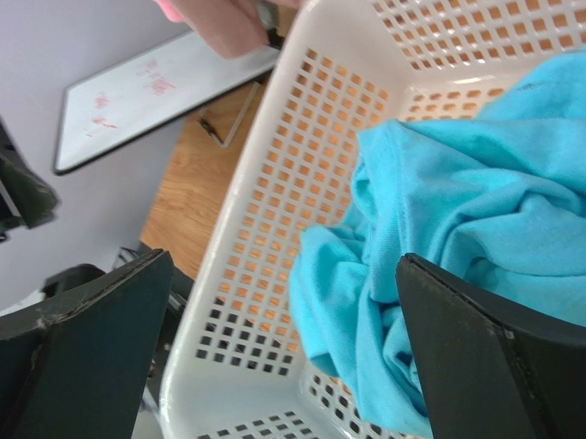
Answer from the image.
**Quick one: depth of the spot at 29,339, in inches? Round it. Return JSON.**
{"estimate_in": 3}

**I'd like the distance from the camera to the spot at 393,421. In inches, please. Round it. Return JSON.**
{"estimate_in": 8}

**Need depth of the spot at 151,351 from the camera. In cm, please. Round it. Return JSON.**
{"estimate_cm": 13}

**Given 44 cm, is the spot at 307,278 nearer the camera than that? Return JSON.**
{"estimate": true}

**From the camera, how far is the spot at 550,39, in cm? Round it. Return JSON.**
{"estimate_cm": 22}

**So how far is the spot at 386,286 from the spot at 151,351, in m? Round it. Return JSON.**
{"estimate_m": 0.12}

